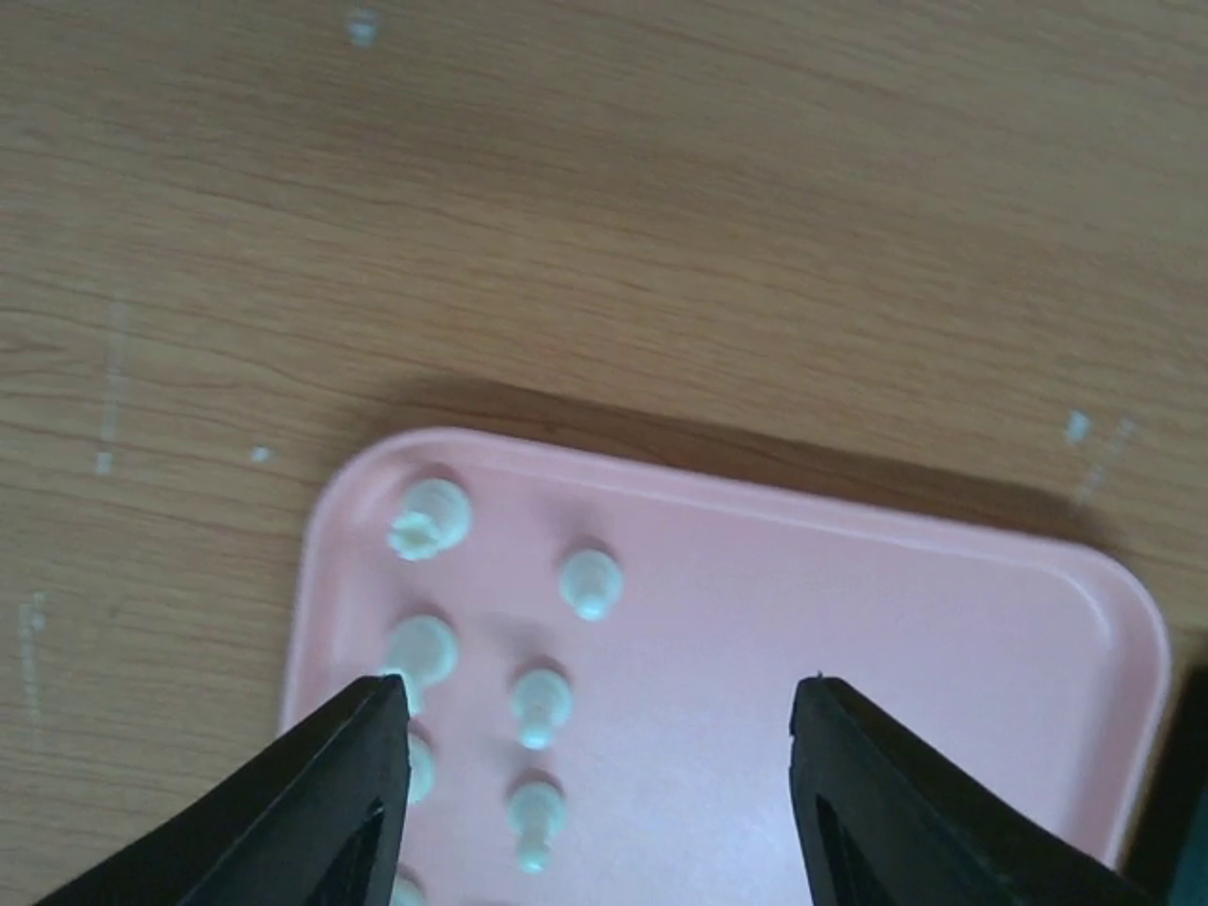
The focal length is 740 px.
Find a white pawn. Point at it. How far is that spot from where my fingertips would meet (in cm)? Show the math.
Where the fingertips would meet: at (602, 722), depth ≈ 9.5 cm
White pawn: at (542, 699), depth ≈ 19.6 cm
Forward = object depth - fingertip depth = 19.6 - 9.5 = 10.1 cm
Right of the fingertips ≈ -1.5 cm
Down from the fingertips ≈ 3.0 cm
Distance = √(forward² + right² + down²) = √(10.1² + (-1.5)² + 3.0²) = 10.6 cm
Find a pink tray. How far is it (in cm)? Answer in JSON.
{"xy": [1016, 650], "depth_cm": 19.8}
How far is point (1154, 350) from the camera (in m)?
0.190
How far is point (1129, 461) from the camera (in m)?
0.194
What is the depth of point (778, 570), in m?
0.194
